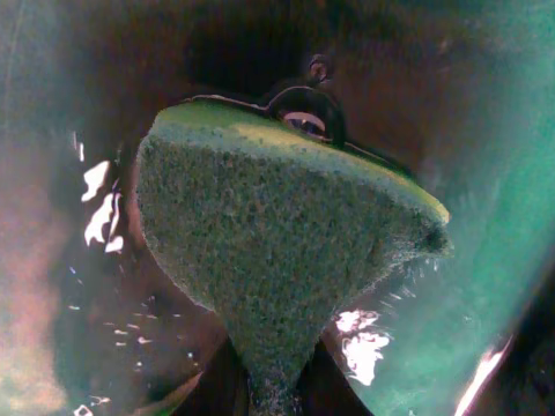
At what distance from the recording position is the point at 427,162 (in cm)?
9.2

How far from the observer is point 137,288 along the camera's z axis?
9.9 centimetres

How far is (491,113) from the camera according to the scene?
0.089m

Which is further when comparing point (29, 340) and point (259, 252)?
point (29, 340)

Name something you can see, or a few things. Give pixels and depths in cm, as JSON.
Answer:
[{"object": "green sponge", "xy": [269, 242], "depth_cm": 7.2}]

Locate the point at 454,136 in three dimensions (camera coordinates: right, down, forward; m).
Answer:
(0.043, -0.017, 0.091)

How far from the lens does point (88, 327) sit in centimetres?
10.2

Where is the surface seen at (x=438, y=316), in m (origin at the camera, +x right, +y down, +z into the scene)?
(0.046, 0.031, 0.108)

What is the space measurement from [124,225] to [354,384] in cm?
8.1

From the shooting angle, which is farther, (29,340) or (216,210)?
(29,340)

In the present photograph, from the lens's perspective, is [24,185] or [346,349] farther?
[346,349]

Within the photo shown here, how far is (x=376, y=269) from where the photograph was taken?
0.246 feet

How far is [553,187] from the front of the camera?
96mm

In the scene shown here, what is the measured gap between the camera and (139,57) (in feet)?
0.259

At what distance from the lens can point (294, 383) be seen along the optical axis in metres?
0.075

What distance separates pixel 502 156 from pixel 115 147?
93mm

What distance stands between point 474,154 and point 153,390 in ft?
0.360

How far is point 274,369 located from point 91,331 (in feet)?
0.189
